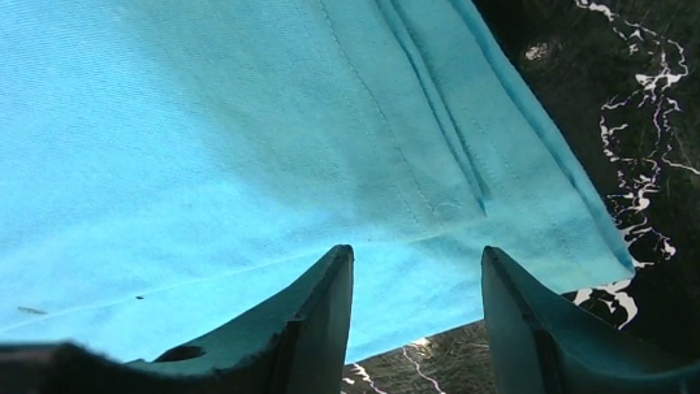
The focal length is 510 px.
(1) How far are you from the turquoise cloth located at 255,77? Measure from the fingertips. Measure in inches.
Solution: About 2.6 in.
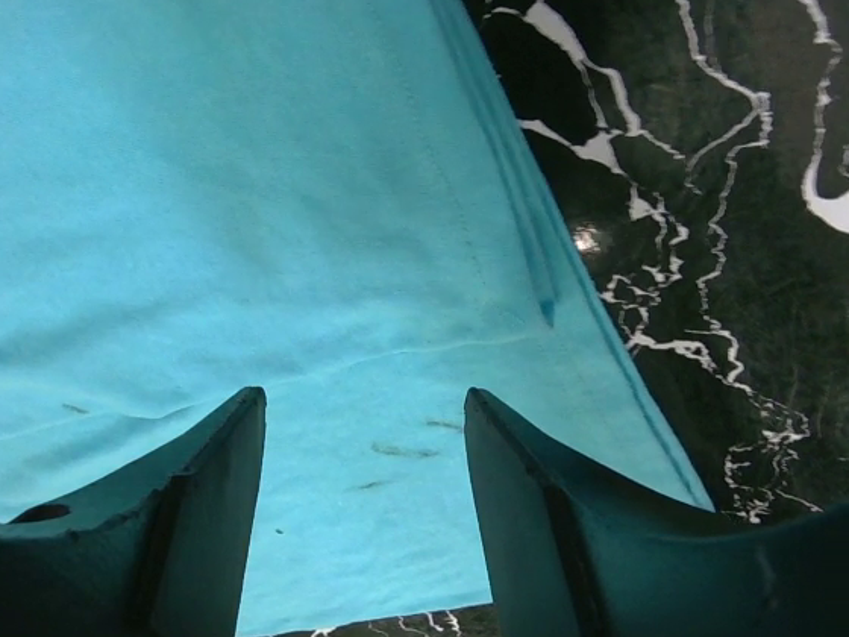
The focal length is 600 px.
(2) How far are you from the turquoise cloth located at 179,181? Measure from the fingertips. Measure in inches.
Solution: About 3.2 in.
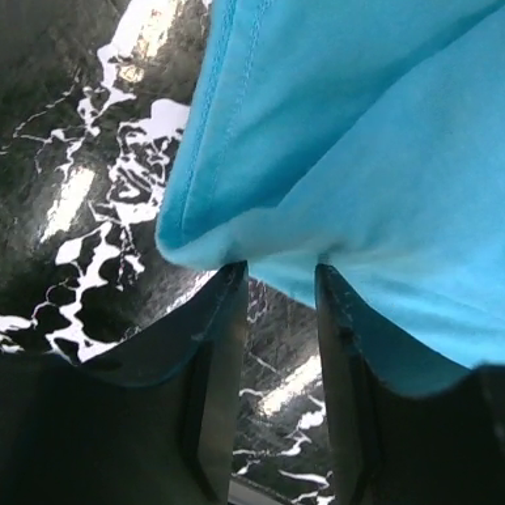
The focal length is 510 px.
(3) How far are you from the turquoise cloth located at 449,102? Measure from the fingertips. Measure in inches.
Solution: About 2.6 in.
